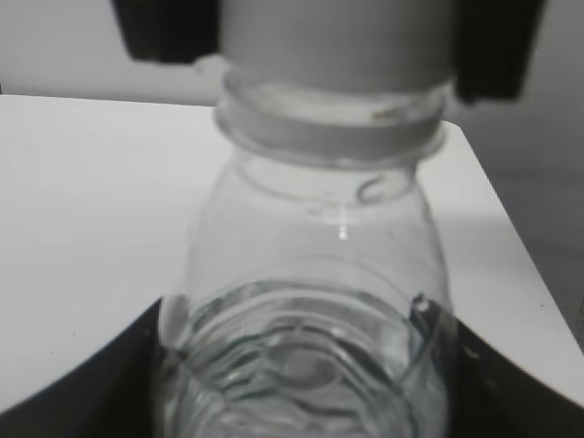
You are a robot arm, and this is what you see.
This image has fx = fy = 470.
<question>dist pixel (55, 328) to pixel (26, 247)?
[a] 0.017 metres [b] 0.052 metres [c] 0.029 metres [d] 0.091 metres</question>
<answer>d</answer>
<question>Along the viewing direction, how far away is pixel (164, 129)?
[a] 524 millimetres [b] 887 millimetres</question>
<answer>a</answer>
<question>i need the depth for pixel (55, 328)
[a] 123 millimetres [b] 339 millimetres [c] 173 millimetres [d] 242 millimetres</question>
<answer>d</answer>
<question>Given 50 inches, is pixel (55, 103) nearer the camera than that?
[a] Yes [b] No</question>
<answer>a</answer>
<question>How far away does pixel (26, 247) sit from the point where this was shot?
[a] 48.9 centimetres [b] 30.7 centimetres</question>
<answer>b</answer>
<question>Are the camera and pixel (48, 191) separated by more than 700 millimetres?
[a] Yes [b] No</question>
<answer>b</answer>
